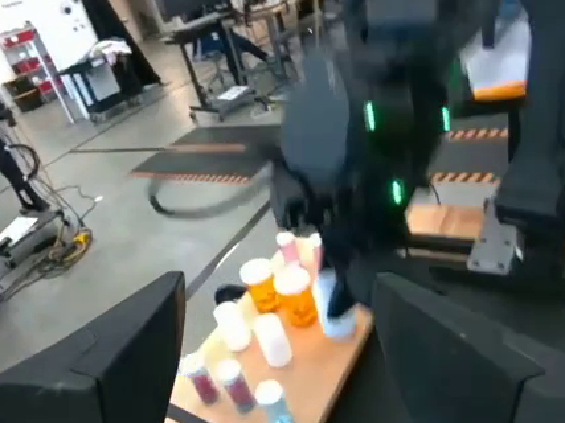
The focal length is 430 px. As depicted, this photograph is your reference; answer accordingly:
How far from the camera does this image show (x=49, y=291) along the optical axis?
248.0 cm

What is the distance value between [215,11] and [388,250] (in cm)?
430.0

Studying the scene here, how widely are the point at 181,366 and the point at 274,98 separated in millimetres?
4097

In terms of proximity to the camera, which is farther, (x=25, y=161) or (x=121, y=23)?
(x=121, y=23)

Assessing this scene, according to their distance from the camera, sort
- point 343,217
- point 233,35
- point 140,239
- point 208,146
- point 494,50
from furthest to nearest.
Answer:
1. point 233,35
2. point 208,146
3. point 140,239
4. point 494,50
5. point 343,217

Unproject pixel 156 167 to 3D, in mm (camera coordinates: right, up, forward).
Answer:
(-1136, 398, 3766)

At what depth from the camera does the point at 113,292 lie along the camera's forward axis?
2.314 meters

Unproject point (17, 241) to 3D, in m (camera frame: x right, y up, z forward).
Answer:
(-1.870, -0.210, 2.843)

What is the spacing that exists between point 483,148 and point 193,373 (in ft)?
8.048

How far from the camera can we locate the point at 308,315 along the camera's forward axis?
565mm

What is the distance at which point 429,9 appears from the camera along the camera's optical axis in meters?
0.278

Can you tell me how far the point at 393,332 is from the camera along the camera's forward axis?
0.096 meters

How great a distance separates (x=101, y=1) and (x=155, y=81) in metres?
1.080

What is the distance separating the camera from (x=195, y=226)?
2.715 metres

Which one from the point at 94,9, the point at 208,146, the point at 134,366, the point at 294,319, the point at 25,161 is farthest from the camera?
the point at 94,9

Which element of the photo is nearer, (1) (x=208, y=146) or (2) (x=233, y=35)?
(1) (x=208, y=146)

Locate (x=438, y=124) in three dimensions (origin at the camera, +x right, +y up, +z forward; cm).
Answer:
(10.6, 6.0, 30.6)

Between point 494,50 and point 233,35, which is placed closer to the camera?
point 494,50

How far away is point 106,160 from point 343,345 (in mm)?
4245

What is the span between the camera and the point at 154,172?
11.994 ft

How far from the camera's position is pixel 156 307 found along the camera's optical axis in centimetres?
8.1

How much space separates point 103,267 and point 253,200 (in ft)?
3.393

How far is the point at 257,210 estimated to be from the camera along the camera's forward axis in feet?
8.757
